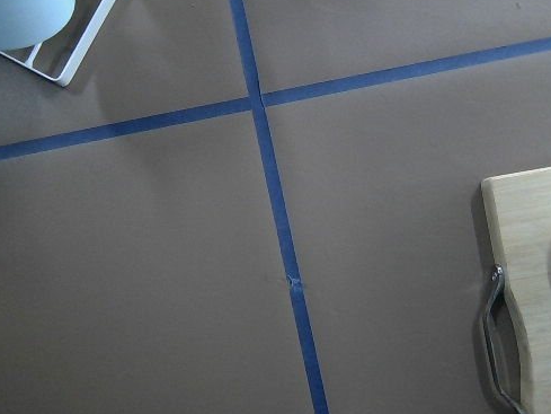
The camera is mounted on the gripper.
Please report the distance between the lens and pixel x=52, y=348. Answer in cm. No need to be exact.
37
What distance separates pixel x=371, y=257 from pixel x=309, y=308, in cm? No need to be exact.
6
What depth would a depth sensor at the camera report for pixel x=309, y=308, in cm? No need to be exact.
37
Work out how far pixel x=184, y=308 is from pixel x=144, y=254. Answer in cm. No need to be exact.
5
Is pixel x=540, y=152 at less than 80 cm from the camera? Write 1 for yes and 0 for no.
1
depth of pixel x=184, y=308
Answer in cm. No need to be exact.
37
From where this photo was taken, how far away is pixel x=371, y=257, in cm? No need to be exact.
38
